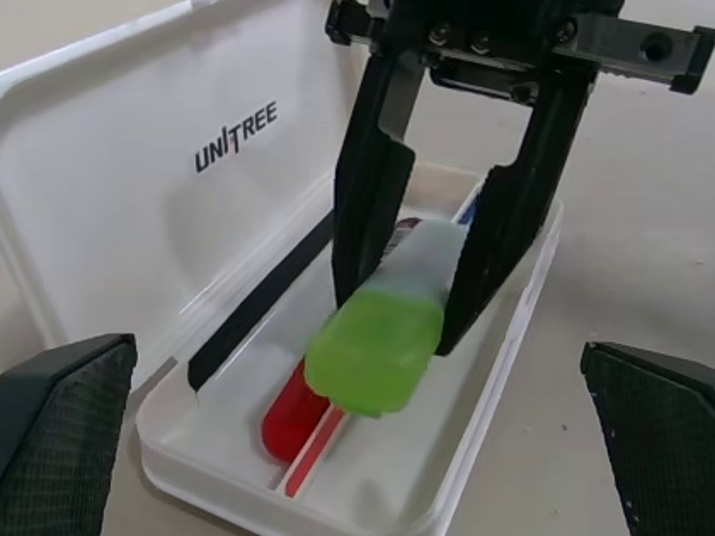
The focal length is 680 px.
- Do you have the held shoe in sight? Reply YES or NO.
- NO.
- Give the pixel coordinates of a red marker.
- (286, 416)
